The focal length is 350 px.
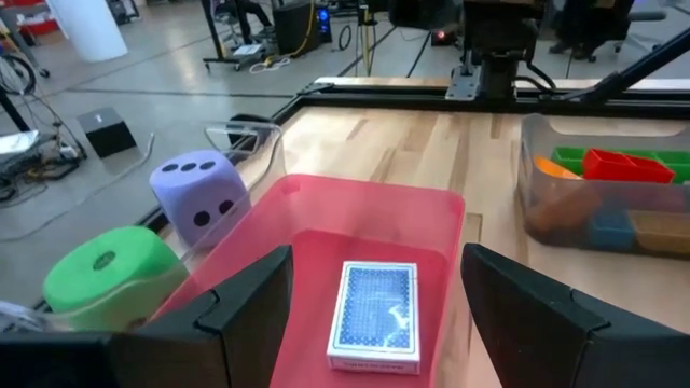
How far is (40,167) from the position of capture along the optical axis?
8.800ft

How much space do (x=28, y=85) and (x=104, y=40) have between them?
2.671 m

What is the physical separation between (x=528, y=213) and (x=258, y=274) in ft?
1.084

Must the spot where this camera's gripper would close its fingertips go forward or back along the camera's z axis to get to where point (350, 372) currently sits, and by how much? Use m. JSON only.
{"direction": "forward", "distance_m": 0.147}

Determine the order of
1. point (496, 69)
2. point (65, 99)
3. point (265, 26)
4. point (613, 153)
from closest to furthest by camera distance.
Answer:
1. point (613, 153)
2. point (496, 69)
3. point (65, 99)
4. point (265, 26)

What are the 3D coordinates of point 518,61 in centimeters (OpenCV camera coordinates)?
(27.4, -21.9, 55.9)

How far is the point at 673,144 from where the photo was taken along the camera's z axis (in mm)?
368

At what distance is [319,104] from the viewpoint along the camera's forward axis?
27.46 inches

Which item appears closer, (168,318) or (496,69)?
(168,318)

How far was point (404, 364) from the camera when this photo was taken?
241mm

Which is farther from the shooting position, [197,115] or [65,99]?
[65,99]

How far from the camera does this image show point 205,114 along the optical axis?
10.378ft

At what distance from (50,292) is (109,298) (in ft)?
0.190

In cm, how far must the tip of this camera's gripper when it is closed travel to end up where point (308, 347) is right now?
19.9

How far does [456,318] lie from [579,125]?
0.407 m

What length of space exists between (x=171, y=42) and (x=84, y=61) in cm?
124.1

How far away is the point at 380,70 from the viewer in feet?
10.822

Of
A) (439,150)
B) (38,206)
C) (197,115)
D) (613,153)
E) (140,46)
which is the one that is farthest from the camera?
(140,46)

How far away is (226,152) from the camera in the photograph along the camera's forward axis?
0.417 m

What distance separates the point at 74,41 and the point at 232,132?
611.8cm

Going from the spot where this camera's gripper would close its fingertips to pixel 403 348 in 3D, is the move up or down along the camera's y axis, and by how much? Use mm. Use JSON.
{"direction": "down", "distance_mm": 87}

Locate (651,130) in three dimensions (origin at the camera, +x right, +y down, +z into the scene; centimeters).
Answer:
(42.6, -9.3, 48.4)

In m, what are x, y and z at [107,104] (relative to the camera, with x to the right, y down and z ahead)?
(-2.605, -1.011, 3.739)

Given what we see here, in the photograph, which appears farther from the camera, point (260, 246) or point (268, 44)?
point (268, 44)

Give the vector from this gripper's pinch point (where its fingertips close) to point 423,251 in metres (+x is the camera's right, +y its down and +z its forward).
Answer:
(0.064, 0.035, 0.237)

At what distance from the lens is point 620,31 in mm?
270

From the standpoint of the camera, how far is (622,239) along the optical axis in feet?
1.010
